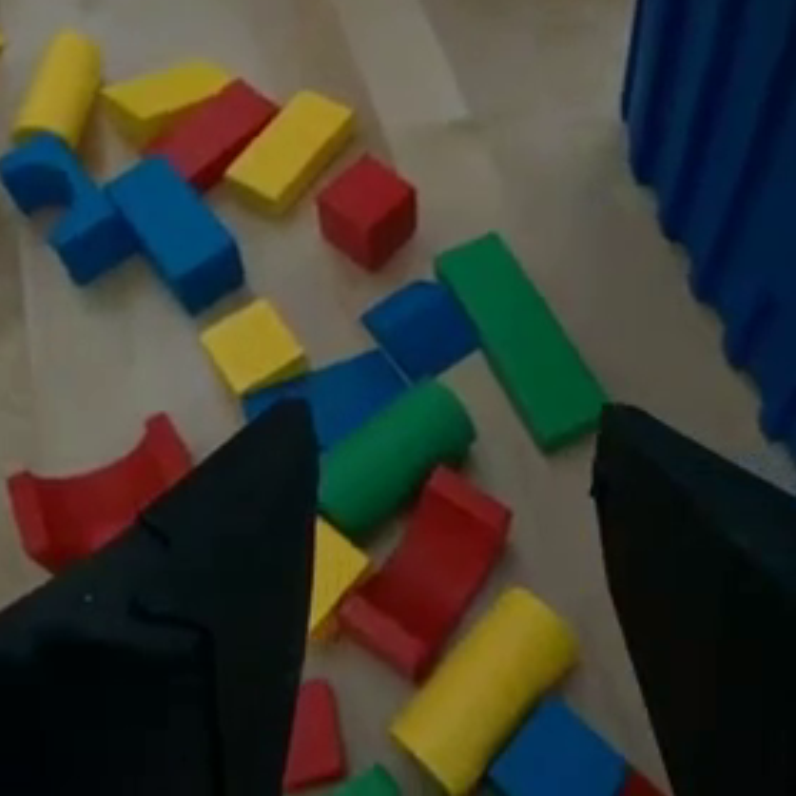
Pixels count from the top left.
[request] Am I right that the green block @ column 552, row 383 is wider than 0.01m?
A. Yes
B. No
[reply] A.
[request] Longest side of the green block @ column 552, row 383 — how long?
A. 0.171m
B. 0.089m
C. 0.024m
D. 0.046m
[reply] B.
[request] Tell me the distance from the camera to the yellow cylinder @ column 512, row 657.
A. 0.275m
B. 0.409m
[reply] A.
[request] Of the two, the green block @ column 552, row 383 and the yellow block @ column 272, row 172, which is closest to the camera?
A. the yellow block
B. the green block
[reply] B.
